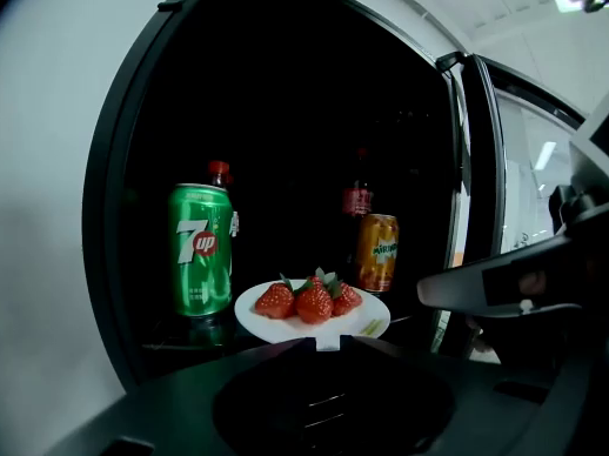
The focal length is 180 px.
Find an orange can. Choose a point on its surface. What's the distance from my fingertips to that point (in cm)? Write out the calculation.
Where the fingertips would meet: pixel (337, 327), depth ≈ 11.0 cm
Orange can: pixel (379, 230), depth ≈ 23.4 cm
Forward = object depth − fingertip depth = 23.4 − 11.0 = 12.4 cm
Right of the fingertips ≈ 6.5 cm
Down from the fingertips ≈ -7.3 cm
Distance = √(forward² + right² + down²) = √(12.4² + 6.5² + (-7.3)²) = 15.8 cm
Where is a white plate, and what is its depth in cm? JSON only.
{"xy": [256, 324], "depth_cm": 12.3}
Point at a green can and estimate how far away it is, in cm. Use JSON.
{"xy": [199, 207], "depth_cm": 11.9}
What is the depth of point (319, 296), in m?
0.139
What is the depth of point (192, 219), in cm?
11.6
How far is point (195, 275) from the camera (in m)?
0.121
